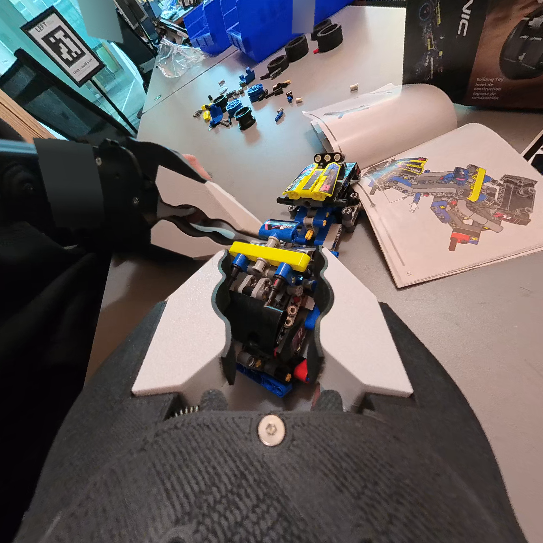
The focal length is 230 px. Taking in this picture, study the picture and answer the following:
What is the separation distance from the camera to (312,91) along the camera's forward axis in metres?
0.355

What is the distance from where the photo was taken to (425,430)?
0.053 metres

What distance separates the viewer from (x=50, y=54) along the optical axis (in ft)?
4.507

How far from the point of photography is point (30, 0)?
3.668 metres

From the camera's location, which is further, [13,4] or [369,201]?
[13,4]

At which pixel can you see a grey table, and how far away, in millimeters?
(440, 323), 135 millimeters

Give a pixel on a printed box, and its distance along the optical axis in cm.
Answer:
[476, 44], 17.9 cm

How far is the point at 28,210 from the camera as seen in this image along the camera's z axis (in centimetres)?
13.9

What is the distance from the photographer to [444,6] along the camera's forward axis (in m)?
0.180

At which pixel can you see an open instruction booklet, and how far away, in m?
(440, 235), 0.161 m

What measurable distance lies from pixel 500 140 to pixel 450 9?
111 millimetres

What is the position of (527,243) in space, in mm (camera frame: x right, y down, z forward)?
(155, -17, 138)

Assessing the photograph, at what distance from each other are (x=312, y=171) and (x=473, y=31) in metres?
0.164

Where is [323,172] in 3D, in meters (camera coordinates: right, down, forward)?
(0.039, -0.074, 0.172)

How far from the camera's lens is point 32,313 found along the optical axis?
21.7cm

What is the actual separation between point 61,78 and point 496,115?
5093mm

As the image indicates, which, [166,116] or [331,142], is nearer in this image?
[331,142]

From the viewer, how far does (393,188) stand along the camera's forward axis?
187 mm

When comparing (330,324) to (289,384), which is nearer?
(330,324)
